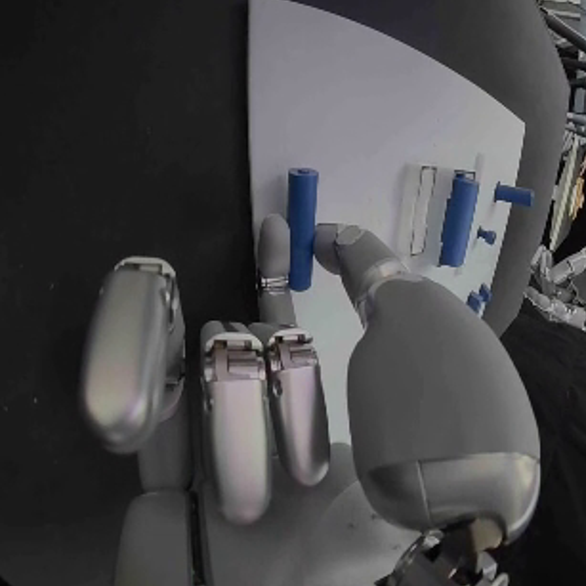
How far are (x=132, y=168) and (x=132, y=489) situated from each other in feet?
0.585

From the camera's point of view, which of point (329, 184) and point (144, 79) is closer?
point (144, 79)

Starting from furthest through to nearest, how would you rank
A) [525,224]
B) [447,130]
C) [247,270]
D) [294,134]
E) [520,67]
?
[525,224] > [520,67] > [447,130] > [247,270] > [294,134]

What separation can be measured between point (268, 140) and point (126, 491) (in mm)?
216

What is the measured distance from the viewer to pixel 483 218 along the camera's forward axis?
0.764 feet

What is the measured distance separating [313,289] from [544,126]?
0.533 metres

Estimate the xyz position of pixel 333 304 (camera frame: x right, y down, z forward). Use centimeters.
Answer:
(2.7, 0.6, 17.2)

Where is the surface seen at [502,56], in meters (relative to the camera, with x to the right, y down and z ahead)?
(0.223, -0.216, 0.174)

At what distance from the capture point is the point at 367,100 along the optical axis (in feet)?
0.422

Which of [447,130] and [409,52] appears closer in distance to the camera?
[409,52]

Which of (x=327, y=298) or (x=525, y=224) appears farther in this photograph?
(x=525, y=224)

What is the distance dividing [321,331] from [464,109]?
0.638 ft

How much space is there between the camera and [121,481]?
148 millimetres

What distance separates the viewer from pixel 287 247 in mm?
124

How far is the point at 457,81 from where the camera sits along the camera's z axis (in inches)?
6.00

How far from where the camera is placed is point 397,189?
16.4cm

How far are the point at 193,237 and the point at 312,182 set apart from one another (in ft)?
0.200

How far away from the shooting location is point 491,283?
1.128ft

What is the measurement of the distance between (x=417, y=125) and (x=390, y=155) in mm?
32

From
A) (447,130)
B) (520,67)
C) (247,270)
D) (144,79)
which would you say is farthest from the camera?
(520,67)

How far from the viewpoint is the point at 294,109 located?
0.375 ft

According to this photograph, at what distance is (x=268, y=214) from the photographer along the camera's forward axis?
0.128 m

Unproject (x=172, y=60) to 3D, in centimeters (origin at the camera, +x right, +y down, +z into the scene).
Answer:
(-5.4, -7.9, 8.7)
